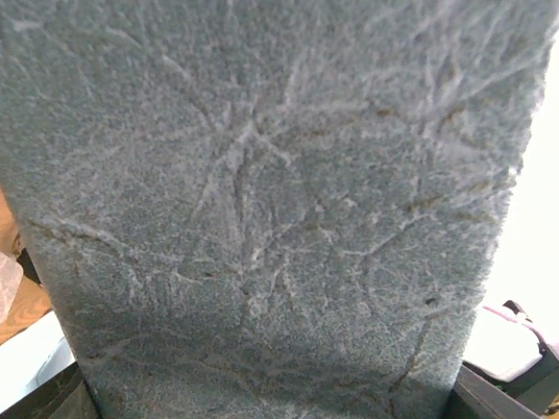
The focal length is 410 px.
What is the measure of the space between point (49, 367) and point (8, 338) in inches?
1.88

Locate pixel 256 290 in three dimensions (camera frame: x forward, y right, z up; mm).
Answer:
(62, -4, -12)

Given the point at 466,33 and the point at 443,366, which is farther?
the point at 443,366

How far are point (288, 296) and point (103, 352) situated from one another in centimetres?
3.5

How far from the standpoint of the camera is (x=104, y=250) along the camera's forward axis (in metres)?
0.060

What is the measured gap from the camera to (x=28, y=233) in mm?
60

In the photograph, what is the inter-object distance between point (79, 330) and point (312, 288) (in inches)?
1.58

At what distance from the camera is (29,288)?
16.04 inches

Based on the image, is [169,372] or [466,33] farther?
[169,372]

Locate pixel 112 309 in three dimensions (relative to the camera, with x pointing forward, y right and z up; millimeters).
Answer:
(65, -27, -16)

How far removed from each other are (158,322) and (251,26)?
4.6 centimetres

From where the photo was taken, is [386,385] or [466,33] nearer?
[466,33]

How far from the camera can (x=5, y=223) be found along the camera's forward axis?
41.9 centimetres

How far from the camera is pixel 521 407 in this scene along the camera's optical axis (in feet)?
0.208

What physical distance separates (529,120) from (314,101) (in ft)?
0.086

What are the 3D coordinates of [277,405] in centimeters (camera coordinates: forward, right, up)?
(7.2, 0.0, -3.5)

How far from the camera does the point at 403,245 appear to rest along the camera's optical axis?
0.058 m

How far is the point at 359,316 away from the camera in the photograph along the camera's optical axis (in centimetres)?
6.3

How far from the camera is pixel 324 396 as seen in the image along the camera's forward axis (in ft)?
0.232

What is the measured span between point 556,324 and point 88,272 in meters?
0.861

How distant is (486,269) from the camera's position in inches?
2.34
